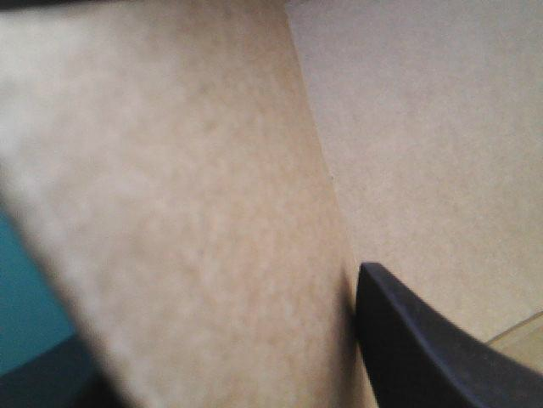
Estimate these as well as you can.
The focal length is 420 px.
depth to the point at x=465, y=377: 0.066 m.
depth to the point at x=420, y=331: 0.082 m.
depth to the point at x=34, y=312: 0.249 m.
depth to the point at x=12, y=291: 0.250 m.
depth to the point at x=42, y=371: 0.067 m.
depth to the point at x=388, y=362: 0.095 m.
